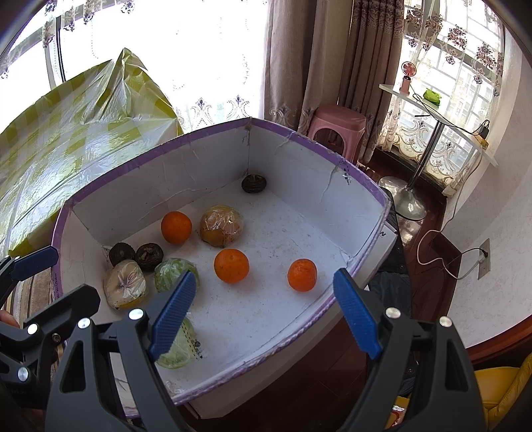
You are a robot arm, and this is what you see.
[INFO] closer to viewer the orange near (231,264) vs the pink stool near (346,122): orange
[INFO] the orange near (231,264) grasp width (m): 0.04
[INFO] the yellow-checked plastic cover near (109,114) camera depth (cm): 32
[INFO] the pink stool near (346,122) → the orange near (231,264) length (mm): 995
